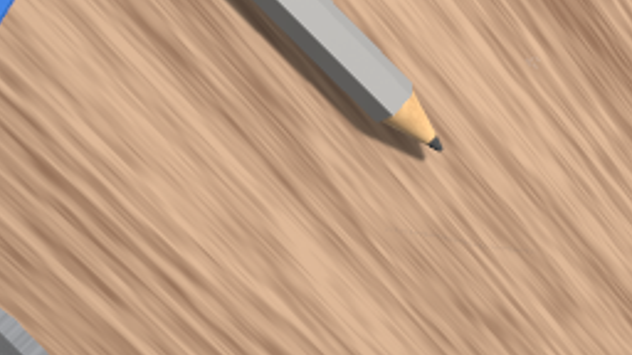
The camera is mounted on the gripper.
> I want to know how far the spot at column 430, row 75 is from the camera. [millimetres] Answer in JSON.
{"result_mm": 242}
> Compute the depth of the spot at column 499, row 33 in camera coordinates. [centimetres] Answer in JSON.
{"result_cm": 24.5}
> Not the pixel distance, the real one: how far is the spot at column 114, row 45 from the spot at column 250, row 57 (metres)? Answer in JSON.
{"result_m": 0.025}
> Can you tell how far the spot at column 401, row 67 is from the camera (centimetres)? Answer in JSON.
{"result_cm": 24.0}
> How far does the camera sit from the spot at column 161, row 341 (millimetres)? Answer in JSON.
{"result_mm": 236}
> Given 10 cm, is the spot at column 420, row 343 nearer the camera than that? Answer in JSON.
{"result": false}
